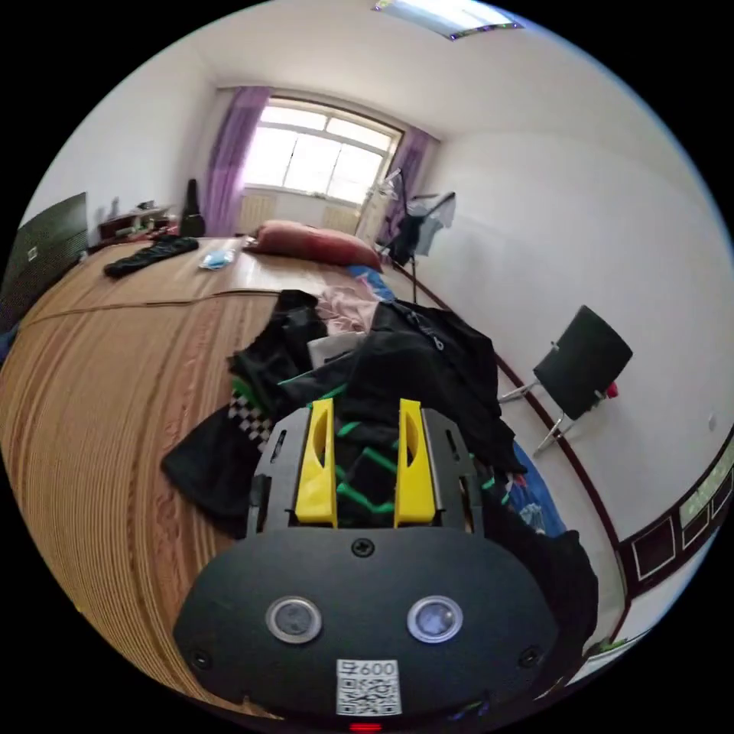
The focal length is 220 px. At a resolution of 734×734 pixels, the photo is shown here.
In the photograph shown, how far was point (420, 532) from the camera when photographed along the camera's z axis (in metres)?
0.04

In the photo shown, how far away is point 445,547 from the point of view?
0.04m

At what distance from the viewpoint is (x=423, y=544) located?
4.2 centimetres

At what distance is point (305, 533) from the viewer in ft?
0.15
